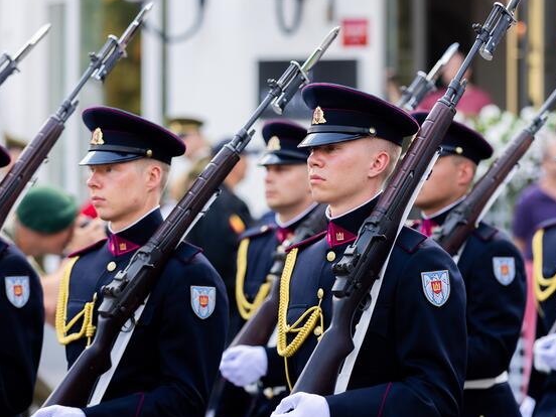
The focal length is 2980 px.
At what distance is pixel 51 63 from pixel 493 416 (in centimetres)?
1836

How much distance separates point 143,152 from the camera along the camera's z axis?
993cm

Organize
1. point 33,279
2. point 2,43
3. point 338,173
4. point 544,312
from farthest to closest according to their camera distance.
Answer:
point 2,43 > point 544,312 > point 33,279 > point 338,173

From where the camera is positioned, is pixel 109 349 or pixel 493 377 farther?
pixel 493 377

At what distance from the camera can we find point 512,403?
11.5m

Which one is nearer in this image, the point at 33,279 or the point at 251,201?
the point at 33,279

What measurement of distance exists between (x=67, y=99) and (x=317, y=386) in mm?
3676

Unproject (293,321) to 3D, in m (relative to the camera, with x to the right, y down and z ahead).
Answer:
(0.05, 0.34, 8.85)

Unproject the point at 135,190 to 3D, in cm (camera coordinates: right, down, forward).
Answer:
(-47, -6, 988)

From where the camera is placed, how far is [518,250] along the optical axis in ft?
39.5

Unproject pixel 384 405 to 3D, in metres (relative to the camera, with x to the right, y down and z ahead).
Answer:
(0.29, 0.54, 8.10)

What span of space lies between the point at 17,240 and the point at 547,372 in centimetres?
309

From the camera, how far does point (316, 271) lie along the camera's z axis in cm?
887

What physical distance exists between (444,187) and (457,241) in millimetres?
525

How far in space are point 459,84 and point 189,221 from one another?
111 cm

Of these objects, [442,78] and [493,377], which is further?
[442,78]

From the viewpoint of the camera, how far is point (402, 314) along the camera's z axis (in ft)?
27.2

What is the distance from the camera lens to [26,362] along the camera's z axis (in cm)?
1034

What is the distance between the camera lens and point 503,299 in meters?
11.5

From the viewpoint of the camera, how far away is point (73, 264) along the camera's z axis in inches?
402

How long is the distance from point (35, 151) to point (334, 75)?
11727 millimetres

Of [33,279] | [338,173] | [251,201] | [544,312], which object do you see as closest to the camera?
[338,173]

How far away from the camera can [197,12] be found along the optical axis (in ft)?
78.2
